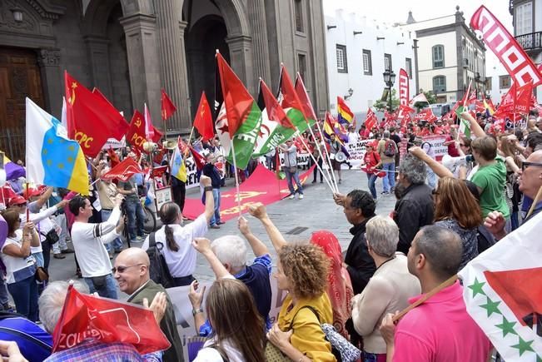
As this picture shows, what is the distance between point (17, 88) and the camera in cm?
1595

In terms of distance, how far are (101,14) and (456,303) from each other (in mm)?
19195

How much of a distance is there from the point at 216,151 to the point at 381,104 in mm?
24449

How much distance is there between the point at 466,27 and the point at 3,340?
73395mm

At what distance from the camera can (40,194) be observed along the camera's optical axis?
7.46m

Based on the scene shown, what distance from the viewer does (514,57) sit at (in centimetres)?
620

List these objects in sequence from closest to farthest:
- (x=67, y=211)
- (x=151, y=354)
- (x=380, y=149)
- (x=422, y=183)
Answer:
(x=151, y=354)
(x=422, y=183)
(x=67, y=211)
(x=380, y=149)

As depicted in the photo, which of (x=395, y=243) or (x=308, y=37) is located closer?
(x=395, y=243)

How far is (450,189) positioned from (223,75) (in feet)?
8.90

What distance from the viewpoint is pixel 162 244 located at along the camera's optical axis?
14.0 feet

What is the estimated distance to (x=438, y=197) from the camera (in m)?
3.62

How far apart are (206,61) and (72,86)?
20.1 metres

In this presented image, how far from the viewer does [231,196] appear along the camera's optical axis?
46.5 feet

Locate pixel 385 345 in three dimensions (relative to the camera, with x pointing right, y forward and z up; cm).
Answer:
(71, 273, -102)

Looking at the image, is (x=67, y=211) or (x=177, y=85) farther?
(x=177, y=85)

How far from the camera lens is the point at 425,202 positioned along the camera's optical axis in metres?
4.29

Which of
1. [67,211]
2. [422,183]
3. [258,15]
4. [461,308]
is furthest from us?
[258,15]

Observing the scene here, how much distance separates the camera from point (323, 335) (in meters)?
2.50

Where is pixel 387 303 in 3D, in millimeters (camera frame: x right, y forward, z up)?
(695, 2639, -730)

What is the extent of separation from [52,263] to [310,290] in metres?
6.85

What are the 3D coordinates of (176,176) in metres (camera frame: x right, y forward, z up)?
(-2.13, 10.01, 0.11)

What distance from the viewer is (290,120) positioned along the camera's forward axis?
5926 millimetres
